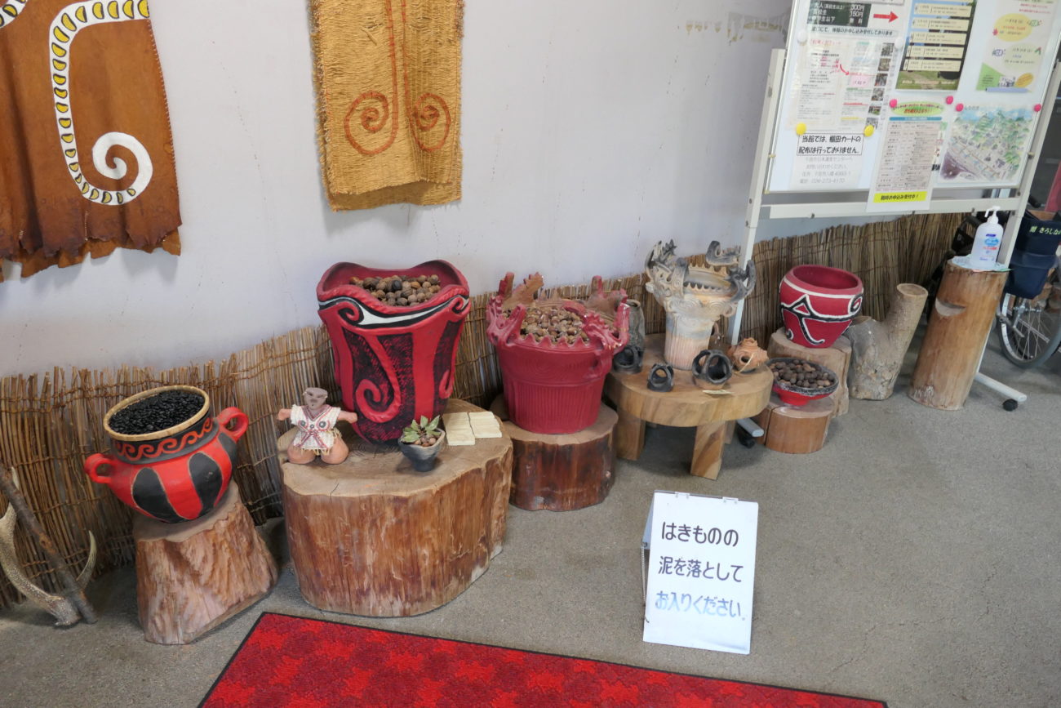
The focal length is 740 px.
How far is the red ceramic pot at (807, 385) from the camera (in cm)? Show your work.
Endpoints: (772, 383), (838, 382)
True size ≈ 25.2 cm
Apparent size = sqrt((838 - 772)^2 + (383 - 382)^2) = 66 px
Distance = focal length * true size / apparent size = 740 * 25.2 / 66 = 282.5 cm
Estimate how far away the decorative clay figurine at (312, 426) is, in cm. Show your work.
Endpoints: (277, 418), (357, 418)
True size ≈ 20.9 cm
Apparent size = 357 - 277 = 80 px
Distance = focal length * true size / apparent size = 740 * 20.9 / 80 = 193.3 cm
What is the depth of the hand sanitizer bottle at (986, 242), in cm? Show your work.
Endpoints: (994, 207), (980, 269)
True size ≈ 26.1 cm
Apparent size = sqrt((994 - 980)^2 + (269 - 207)^2) = 64 px
Distance = focal length * true size / apparent size = 740 * 26.1 / 64 = 301.8 cm
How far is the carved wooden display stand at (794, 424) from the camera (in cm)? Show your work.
Endpoints: (753, 419), (832, 419)
True size ≈ 30.2 cm
Apparent size = 832 - 753 = 79 px
Distance = focal length * true size / apparent size = 740 * 30.2 / 79 = 282.9 cm
